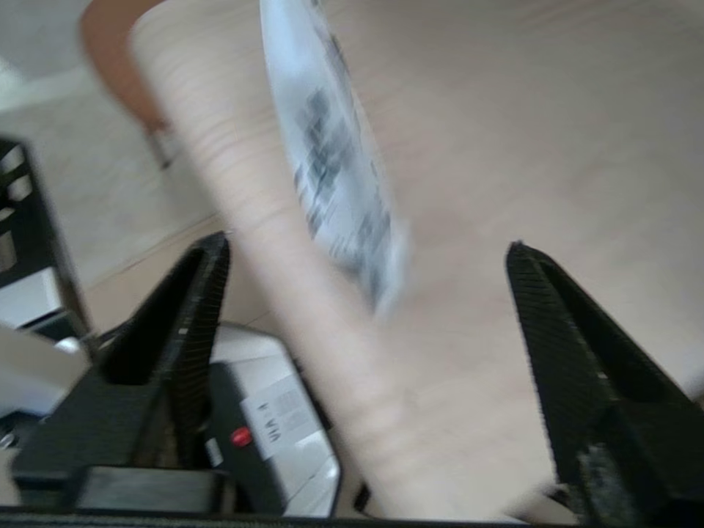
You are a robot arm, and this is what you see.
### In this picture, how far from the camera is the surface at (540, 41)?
about 35.7 cm

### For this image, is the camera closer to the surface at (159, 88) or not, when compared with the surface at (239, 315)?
yes

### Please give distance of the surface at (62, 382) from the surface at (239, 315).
about 74.2 cm

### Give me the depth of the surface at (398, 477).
about 23.5 cm

